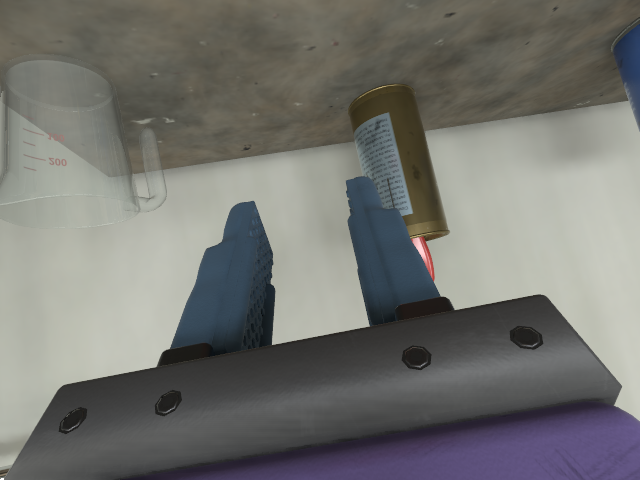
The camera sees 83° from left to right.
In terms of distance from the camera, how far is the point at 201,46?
0.933 feet

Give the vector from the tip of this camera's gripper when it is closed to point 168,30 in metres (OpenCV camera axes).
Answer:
(-0.104, -0.143, 0.109)

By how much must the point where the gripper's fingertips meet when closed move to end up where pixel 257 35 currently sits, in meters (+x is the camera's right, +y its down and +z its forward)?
(-0.044, -0.152, 0.131)

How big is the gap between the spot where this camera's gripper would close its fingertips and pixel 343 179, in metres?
0.384

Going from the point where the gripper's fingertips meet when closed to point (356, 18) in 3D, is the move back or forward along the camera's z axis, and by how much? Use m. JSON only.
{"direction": "forward", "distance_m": 0.134}

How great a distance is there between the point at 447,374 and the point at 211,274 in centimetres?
7.5

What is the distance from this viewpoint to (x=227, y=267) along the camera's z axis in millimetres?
110

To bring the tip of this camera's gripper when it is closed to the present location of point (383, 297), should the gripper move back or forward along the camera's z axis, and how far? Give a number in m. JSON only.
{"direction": "back", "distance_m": 0.066}

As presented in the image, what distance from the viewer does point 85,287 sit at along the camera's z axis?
468 mm

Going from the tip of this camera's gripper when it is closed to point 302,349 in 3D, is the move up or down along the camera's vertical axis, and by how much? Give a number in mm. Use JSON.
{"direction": "down", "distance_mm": 29}

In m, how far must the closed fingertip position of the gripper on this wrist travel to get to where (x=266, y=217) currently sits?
0.361

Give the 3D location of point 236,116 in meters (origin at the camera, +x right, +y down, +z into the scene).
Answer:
(-0.092, -0.136, 0.398)

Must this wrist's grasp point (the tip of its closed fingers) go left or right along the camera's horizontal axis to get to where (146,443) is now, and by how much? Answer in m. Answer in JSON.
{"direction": "left", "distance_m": 0.022}

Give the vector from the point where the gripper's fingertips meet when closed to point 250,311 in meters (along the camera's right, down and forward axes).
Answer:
(-0.016, 0.031, -0.043)

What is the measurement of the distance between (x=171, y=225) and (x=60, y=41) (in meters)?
0.267

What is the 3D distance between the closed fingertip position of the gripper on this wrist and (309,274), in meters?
0.351

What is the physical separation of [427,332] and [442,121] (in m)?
0.522

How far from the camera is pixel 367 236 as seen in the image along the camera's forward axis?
109 millimetres

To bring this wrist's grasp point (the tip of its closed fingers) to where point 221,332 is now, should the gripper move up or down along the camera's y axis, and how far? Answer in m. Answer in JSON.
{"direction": "down", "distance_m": 0.032}

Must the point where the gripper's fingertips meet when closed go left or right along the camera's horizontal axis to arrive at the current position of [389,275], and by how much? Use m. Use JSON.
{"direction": "right", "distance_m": 0.023}
